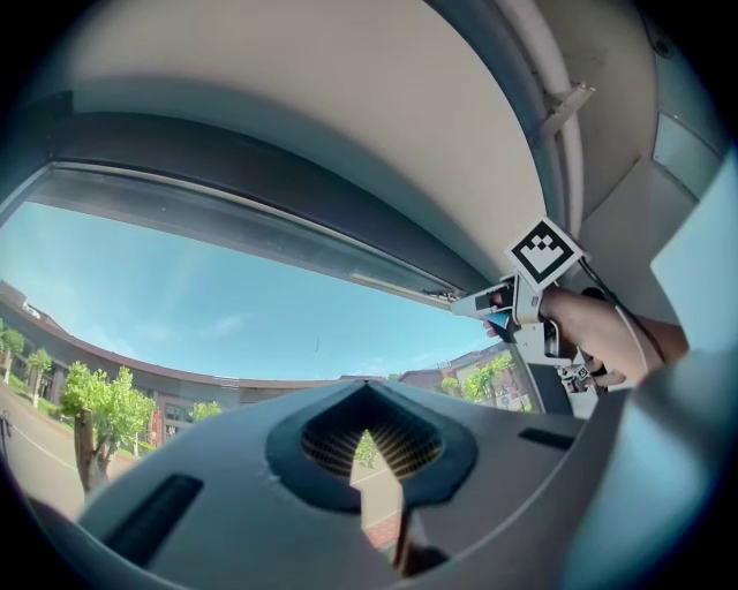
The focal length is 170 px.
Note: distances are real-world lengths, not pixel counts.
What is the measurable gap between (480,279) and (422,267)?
1.133 ft

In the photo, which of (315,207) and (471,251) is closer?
(315,207)

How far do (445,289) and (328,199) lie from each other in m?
0.413

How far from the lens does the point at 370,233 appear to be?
307 mm

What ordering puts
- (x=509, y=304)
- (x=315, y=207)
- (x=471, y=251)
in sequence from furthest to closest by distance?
(x=471, y=251) > (x=315, y=207) > (x=509, y=304)

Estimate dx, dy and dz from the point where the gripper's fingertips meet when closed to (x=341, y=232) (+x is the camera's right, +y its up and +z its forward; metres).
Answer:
(-0.049, 0.162, 0.169)

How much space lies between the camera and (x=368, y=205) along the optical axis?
0.957 feet

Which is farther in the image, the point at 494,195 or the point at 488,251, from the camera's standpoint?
the point at 488,251

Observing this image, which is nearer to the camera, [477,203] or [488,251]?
[477,203]

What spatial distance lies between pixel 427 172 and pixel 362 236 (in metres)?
0.166

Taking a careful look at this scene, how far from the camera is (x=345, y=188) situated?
262 mm

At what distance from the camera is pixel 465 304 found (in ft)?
0.764

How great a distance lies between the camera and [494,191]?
0.953 ft

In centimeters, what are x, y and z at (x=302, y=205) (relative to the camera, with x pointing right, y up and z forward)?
(-9.6, 13.8, 23.6)

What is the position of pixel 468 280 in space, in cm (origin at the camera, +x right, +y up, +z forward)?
(34.5, 5.3, 53.1)

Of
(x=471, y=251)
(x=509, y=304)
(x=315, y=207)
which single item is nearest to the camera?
(x=509, y=304)

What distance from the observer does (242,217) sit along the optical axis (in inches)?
8.37

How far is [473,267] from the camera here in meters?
0.533

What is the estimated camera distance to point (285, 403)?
0.227 ft

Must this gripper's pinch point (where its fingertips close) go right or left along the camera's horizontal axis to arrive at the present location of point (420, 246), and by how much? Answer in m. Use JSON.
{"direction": "right", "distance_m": 0.116}

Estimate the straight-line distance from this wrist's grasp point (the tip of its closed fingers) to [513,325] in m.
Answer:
0.206

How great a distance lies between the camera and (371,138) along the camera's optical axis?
0.675 ft

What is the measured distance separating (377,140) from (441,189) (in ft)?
0.505

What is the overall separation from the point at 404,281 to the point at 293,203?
0.997ft

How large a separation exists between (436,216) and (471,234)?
13.4 cm

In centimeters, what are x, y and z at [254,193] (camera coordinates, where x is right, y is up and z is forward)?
(-15.6, 14.5, 19.6)
